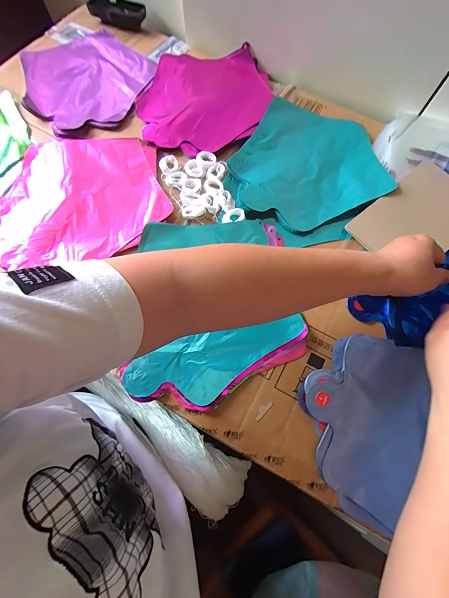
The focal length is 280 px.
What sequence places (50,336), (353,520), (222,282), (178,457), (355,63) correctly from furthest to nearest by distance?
(355,63) → (178,457) → (353,520) → (222,282) → (50,336)

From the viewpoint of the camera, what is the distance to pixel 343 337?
0.35 m

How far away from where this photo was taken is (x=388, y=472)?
0.30m

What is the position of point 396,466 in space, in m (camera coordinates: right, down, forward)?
(0.186, 0.181, 0.302)

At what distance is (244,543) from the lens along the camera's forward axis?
21.73 inches

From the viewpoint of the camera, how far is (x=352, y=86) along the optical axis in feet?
2.29

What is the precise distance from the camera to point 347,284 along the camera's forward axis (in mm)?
271

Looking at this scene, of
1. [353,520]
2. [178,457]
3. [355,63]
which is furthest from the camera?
[355,63]

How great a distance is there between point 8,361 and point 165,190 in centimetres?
33.7

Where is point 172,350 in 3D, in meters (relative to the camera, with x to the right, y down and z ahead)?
(-0.064, 0.063, 0.343)

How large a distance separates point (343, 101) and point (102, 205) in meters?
0.67

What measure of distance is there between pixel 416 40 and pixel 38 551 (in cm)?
105.0

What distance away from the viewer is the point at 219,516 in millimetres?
485

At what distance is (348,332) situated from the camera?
358 mm

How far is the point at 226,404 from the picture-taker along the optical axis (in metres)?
0.33

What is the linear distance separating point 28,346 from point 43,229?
0.30 meters

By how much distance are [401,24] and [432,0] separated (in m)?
0.07

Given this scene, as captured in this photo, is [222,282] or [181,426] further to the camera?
[181,426]

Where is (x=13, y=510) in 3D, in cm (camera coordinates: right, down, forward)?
(-12.0, 12.0, 15.8)

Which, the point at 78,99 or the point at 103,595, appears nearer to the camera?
the point at 103,595

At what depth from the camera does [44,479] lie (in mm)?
180

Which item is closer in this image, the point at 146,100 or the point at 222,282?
the point at 222,282

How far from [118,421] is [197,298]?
0.29 m
